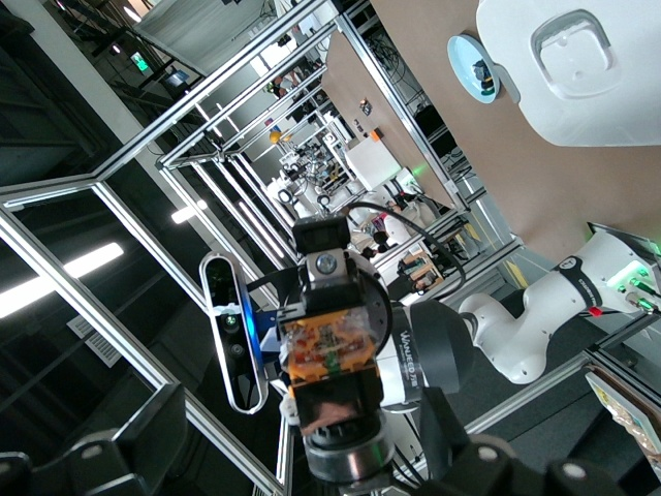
Query: How far is the switch at (327, 350) from where the picture was taken? Roughly is fine. Say it as you would aloud.
Result: fifteen centimetres
Query: Is point (434, 63) more distant from the camera than 50 centimetres? Write 1 for yes and 0 for no.
Result: 1
Query: depth of point (547, 214)
Roughly is fine. Say it as you would aloud.
Result: one hundred nineteen centimetres
Query: How far off is point (599, 141) from whoever took this picture? Roughly is fine. Say it as you would aloud.
Result: forty-nine centimetres
Query: Of the two, point (142, 456) and point (530, 155), which one is farther back?
Result: point (530, 155)
Query: Which of these two is further from the camera: point (448, 381), point (126, 349)?
Result: point (126, 349)
Query: I'm wondering how far the switch at (327, 350) is from point (448, 381). Roughly is fine. Say it as you would aloud.
Result: twenty-six centimetres
